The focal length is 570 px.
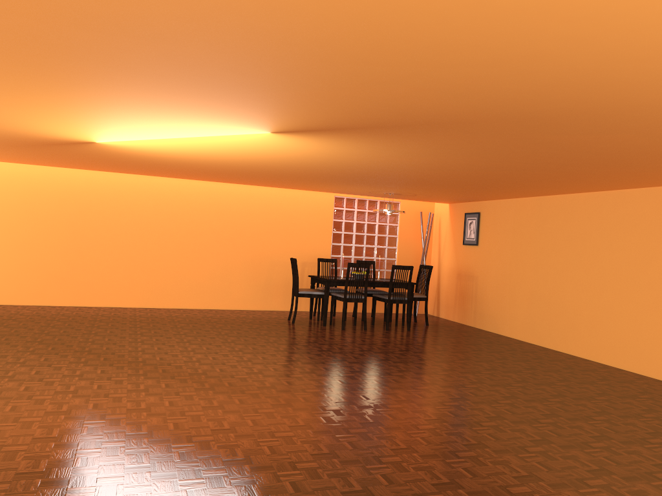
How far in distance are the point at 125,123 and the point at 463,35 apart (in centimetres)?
257

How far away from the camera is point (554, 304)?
6339 mm

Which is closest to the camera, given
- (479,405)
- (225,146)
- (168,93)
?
(168,93)

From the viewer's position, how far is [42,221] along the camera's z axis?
7178 mm

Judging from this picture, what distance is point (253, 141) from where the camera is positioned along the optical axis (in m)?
4.13

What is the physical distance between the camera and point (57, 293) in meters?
7.26

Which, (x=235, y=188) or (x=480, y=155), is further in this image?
(x=235, y=188)

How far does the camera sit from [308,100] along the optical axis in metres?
2.81

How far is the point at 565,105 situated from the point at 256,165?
11.0 feet

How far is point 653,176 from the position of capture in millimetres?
4584

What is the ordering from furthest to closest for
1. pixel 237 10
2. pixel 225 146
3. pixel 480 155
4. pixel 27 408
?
pixel 225 146 > pixel 480 155 > pixel 27 408 > pixel 237 10

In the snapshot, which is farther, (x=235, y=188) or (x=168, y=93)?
(x=235, y=188)

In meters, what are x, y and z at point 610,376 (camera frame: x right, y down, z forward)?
(2.46, 1.13, 5.04)

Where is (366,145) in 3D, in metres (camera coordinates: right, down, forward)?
(0.25, -0.71, 3.99)

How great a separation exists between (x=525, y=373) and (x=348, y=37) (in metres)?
3.87

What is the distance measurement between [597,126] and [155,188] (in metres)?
5.93

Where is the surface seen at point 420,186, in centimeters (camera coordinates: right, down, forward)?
(100, -69, 640)

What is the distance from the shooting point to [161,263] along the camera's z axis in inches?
302

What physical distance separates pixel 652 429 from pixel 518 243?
3.68m

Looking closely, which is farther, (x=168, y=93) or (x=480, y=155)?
(x=480, y=155)

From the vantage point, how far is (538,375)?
4904mm

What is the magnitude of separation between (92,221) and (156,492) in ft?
19.0

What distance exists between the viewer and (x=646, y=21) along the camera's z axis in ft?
5.39
